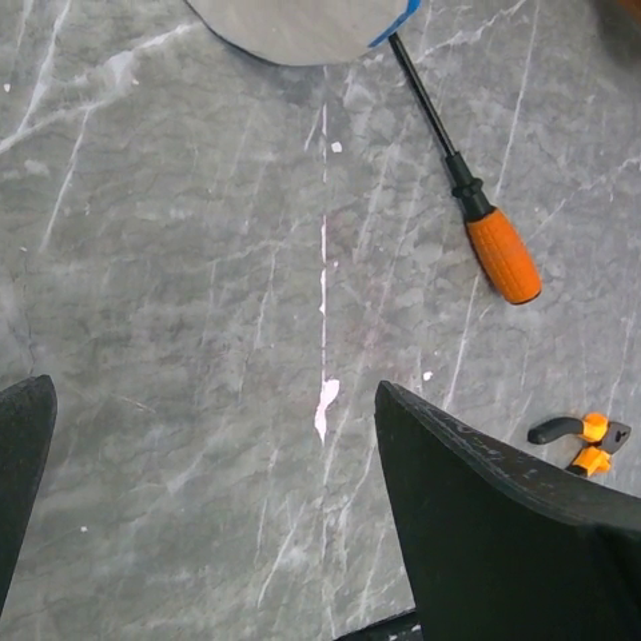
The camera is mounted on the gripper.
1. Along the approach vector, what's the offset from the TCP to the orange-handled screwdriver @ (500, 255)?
around 177 millimeters
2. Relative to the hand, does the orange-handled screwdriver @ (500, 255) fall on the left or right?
right
